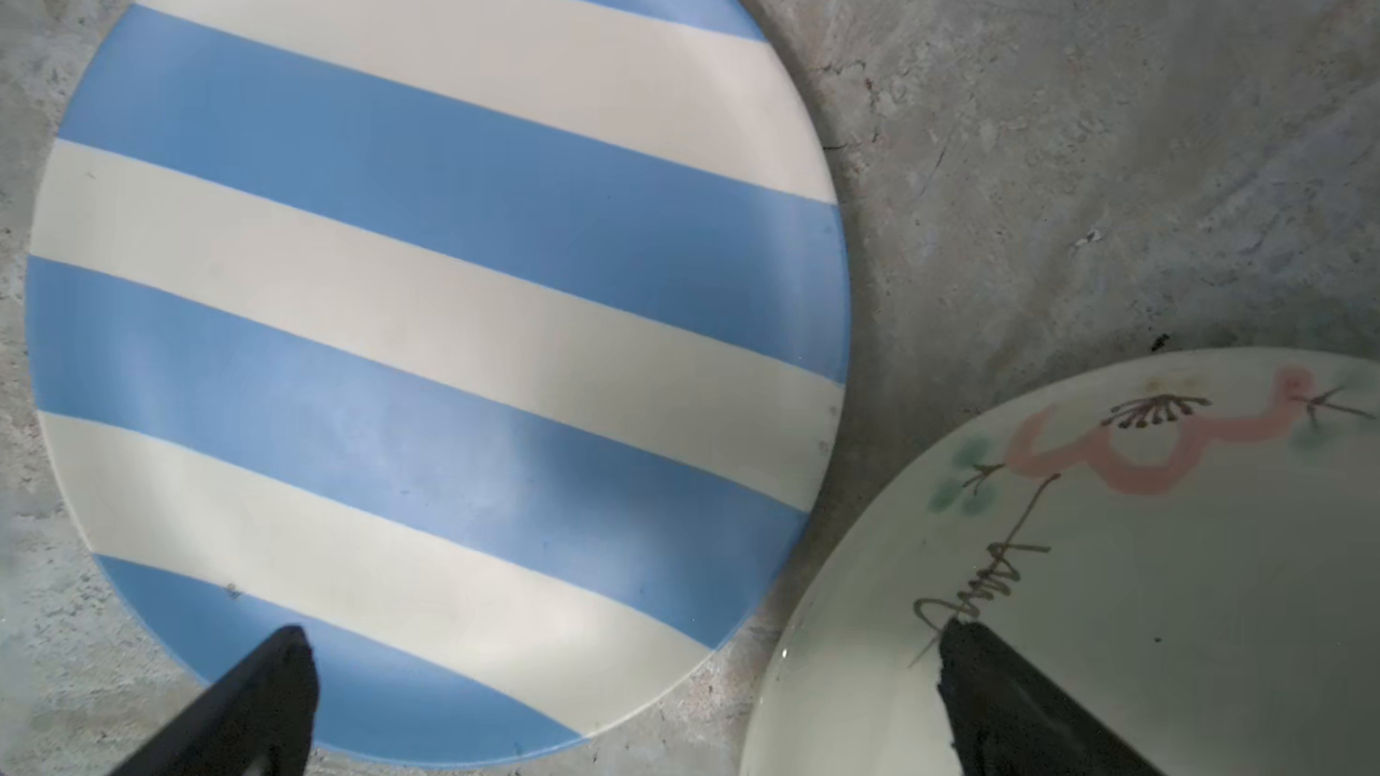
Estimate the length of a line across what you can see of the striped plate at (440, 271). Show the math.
Real size ≈ 20.3 cm
Opposite edges: (70, 104), (808, 510)
Apparent size = sqrt((808 - 70)^2 + (510 - 104)^2) = 842 px
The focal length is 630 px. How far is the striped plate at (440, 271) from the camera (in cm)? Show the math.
Depth = focal length * real size / apparent size = 630 * 20.3 / 842 = 15.2 cm
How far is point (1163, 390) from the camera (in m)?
0.126
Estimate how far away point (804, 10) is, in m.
0.151
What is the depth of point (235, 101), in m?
0.160
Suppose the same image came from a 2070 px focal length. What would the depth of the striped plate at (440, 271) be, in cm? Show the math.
Depth = focal length * real size / apparent size = 2070 * 20.3 / 842 = 49.9 cm
